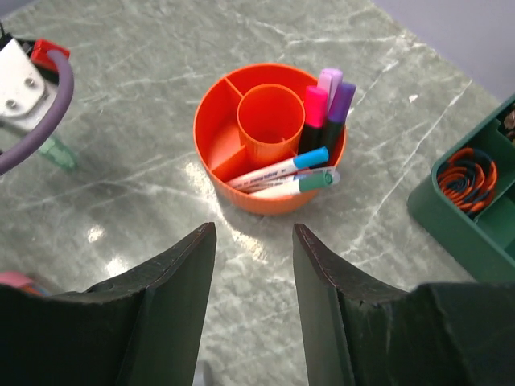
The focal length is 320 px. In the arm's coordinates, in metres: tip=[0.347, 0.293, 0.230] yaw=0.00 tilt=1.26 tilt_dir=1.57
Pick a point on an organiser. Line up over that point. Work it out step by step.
Organiser: pixel (479, 240)
Spot straight below the gripper: (261, 282)
Gap right in the picture ≈ 0.204 m
Gap up in the picture ≈ 0.029 m
Picture right, in the arm's axes = (cos(yaw), sin(yaw)) = (cos(0.00), sin(0.00)) = (1.000, 0.000)
Picture up, in the arm's axes = (-sin(yaw), cos(yaw)) = (0.000, 1.000)
Move = gap right · picture right + gap up · picture up = 0.204 · (1.000, 0.000) + 0.029 · (0.000, 1.000) = (0.204, 0.029) m
Target = tip + move = (0.347, 0.293) + (0.204, 0.029) = (0.551, 0.322) m
Distance to move = √(0.204² + 0.029²) = 0.206 m
Already lined up (within 0.02 m)? 0.206 ≥ 0.02, so no
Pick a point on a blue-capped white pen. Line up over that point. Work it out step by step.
Blue-capped white pen: pixel (315, 157)
Spot straight below the gripper: (261, 282)
Gap right in the picture ≈ 0.049 m
Gap up in the picture ≈ 0.095 m
Picture right, in the arm's axes = (cos(yaw), sin(yaw)) = (cos(0.00), sin(0.00)) = (1.000, 0.000)
Picture up, in the arm's axes = (-sin(yaw), cos(yaw)) = (0.000, 1.000)
Move = gap right · picture right + gap up · picture up = 0.049 · (1.000, 0.000) + 0.095 · (0.000, 1.000) = (0.049, 0.095) m
Target = tip + move = (0.347, 0.293) + (0.049, 0.095) = (0.396, 0.388) m
Distance to move = √(0.049² + 0.095²) = 0.107 m
Already lined up (within 0.02 m)? 0.107 ≥ 0.02, so no
